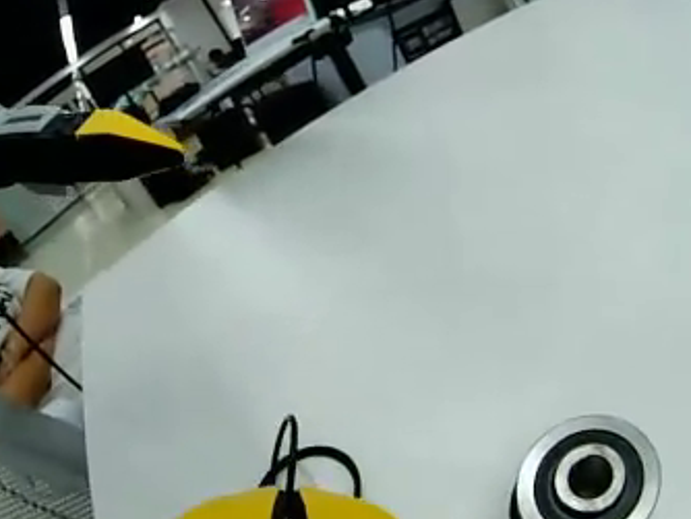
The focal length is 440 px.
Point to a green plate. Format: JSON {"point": null}
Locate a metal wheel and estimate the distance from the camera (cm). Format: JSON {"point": [586, 489], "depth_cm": 9}
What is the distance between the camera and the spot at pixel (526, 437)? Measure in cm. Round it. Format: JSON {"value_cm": 13}
